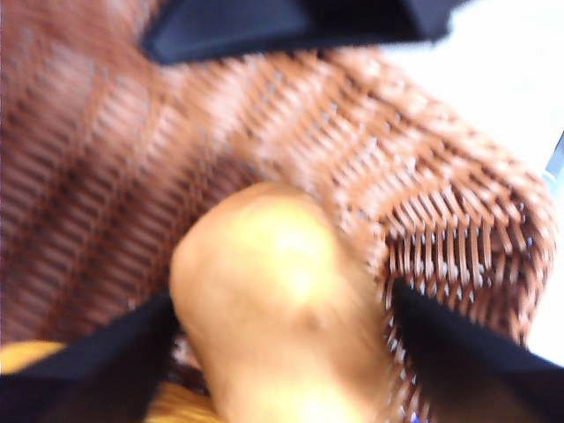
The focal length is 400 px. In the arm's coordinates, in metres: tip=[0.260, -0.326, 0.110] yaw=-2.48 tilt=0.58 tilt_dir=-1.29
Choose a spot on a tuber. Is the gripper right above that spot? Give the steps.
Tuber: at (282, 300)
Where the gripper would land: (288, 293)
Gap right in the picture ≈ -0.011 m
Gap up in the picture ≈ -0.001 m
Picture right, in the arm's axes = (cos(yaw), sin(yaw)) = (cos(-2.48), sin(-2.48)) = (-0.789, -0.614)
Picture up, in the arm's axes = (-sin(yaw), cos(yaw)) = (0.614, -0.789)
Move = gap right × picture right + gap up × picture up = -0.011 × (-0.789, -0.614) + (-0.001) × (0.614, -0.789) = (0.008, 0.008) m
Target = tip + move = (0.260, -0.326) + (0.008, 0.008) = (0.268, -0.318) m
Length of the move = √(0.008² + 0.008²) = 0.011 m
Lined up (within 0.02 m)? 0.011 < 0.02, so yes
